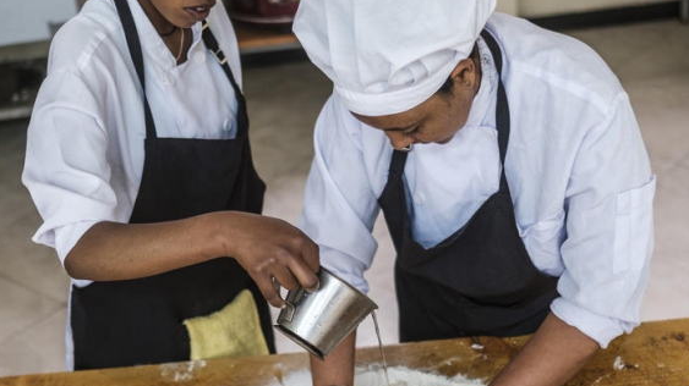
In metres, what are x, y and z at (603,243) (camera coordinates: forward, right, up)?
(1.43, 0.36, -0.07)

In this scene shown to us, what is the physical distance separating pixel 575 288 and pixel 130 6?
0.84m

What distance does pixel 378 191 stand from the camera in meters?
1.64

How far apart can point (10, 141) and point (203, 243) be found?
3.37m

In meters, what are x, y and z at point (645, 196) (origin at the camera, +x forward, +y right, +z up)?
(1.41, 0.41, 0.00)

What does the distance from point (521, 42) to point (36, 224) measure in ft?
9.05

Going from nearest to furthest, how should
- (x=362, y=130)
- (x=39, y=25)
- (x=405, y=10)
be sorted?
(x=405, y=10) → (x=362, y=130) → (x=39, y=25)

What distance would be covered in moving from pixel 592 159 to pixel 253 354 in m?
0.79

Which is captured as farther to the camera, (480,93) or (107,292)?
(107,292)

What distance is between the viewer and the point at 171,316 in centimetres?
185

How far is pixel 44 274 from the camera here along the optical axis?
139 inches

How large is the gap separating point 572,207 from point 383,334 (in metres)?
1.61

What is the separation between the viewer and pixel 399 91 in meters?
1.31

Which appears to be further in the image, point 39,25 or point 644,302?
point 39,25

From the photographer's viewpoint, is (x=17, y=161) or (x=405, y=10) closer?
(x=405, y=10)

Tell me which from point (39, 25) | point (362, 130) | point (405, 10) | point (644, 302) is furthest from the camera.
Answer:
point (39, 25)

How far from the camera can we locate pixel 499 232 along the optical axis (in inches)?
62.6

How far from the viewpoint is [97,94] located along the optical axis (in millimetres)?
1591

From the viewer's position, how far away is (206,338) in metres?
1.87

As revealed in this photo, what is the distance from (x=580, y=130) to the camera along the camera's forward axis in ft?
4.64

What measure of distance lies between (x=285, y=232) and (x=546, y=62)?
0.44m

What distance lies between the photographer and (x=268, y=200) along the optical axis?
3.77m

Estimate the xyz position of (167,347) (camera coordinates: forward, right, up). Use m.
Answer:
(1.87, -0.32, -0.28)
